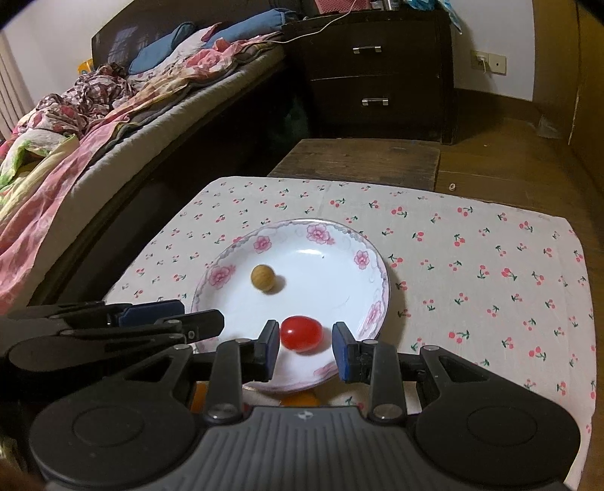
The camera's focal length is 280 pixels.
the flowered plate at column 332, row 277 depth (inches):
11
the red tomato at column 301, row 333 → the flowered plate at column 332, row 277 length (inches):
3
farther of the red tomato at column 301, row 333 and the dark drawer chest at column 376, row 74:
dark drawer chest
the cherry-print cloth at column 487, row 282 camera depth (inches):
9
